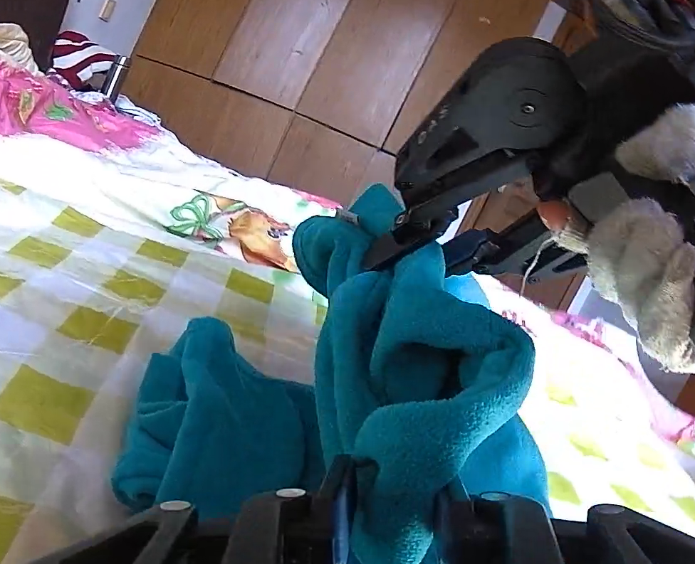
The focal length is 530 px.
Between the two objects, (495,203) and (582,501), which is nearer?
(582,501)

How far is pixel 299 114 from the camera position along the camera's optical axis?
228.2 cm

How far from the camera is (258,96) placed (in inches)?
88.43

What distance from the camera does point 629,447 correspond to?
0.615 m

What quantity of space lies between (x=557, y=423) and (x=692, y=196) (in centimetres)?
55.9

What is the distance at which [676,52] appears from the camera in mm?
139

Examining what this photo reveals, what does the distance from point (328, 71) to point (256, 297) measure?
6.223 ft

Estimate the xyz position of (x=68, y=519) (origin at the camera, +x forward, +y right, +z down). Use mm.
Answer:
(204, -133, 105)

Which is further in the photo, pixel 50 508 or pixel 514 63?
pixel 50 508

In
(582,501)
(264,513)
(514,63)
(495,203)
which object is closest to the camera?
(264,513)

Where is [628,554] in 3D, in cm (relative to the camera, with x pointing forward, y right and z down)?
(6.7, 4.5, 4.3)

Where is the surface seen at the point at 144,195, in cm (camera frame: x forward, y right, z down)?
(67.9, -27.6, -12.2)

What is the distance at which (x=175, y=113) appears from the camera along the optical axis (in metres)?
2.244

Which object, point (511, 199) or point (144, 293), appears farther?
point (511, 199)

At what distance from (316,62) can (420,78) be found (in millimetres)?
466

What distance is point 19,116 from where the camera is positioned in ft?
2.448

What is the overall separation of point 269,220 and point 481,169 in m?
0.609

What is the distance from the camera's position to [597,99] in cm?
15.9

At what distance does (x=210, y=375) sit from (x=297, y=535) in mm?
213

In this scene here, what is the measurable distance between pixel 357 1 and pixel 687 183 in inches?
92.89

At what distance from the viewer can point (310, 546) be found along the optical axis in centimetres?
9.0

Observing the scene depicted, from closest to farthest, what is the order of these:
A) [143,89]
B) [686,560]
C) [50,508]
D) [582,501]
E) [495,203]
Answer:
1. [686,560]
2. [50,508]
3. [582,501]
4. [143,89]
5. [495,203]

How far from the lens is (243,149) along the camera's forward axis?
7.563 feet
